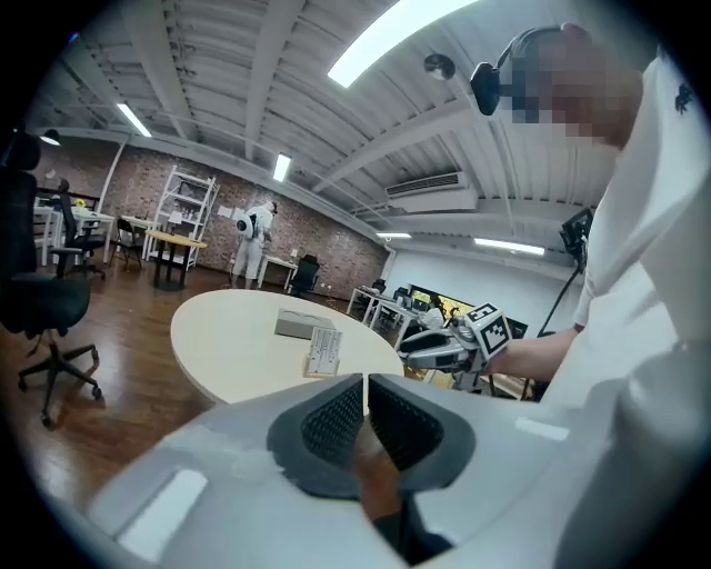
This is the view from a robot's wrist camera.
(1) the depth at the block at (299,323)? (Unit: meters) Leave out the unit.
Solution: 0.60
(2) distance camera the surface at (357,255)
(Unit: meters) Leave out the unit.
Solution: 5.32
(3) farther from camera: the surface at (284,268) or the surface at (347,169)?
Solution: surface at (284,268)
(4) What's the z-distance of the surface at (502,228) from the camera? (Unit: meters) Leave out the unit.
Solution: 2.69
